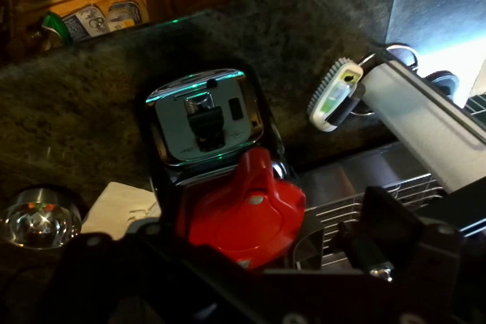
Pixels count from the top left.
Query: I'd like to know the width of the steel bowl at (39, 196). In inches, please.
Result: About 4.7 in.
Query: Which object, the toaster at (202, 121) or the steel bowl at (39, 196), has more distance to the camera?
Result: It would be the steel bowl.
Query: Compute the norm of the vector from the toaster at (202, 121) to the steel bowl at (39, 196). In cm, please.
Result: Straight line: 32.4 cm.
